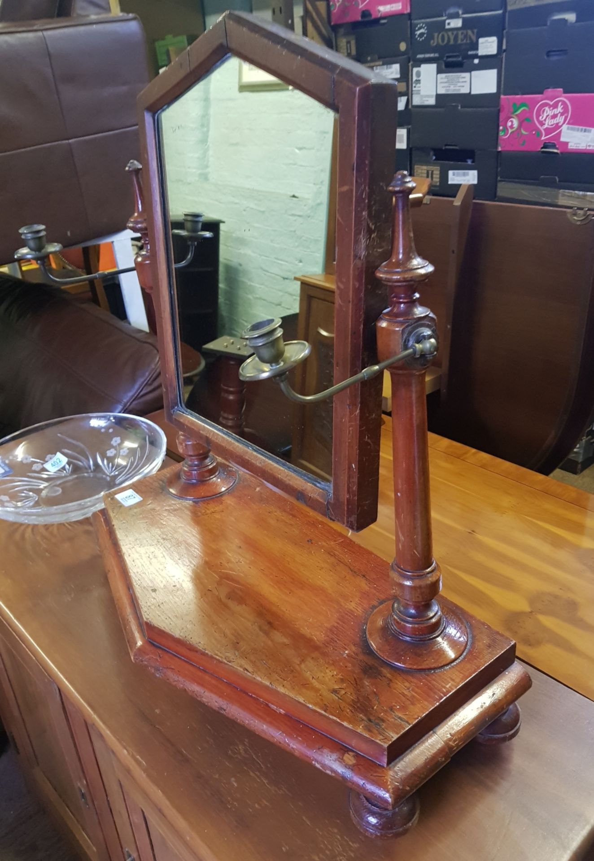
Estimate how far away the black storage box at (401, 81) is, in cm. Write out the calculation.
Endpoints: (398, 57), (399, 127)
Physical span: about 20.1 cm
Apparent span = sqrt((399 - 398)^2 + (127 - 57)^2) = 70 px
Focal length: about 650 px
Distance from the camera = focal length * physical span / apparent span = 650 * 20.1 / 70 = 186.6 cm
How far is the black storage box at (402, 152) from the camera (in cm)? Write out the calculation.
Endpoints: (402, 127), (402, 170)
Physical span: about 12.8 cm
Apparent span = 170 - 127 = 43 px
Distance from the camera = focal length * physical span / apparent span = 650 * 12.8 / 43 = 193.5 cm
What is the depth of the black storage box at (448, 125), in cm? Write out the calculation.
Endpoints: (410, 126), (498, 129)
Physical span: about 23.8 cm
Apparent span = sqrt((498 - 410)^2 + (129 - 126)^2) = 88 px
Distance from the camera = focal length * physical span / apparent span = 650 * 23.8 / 88 = 175.8 cm
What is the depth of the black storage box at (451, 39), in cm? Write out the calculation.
Endpoints: (410, 40), (503, 33)
Physical span: about 24.1 cm
Apparent span = sqrt((503 - 410)^2 + (40 - 33)^2) = 93 px
Distance from the camera = focal length * physical span / apparent span = 650 * 24.1 / 93 = 168.4 cm
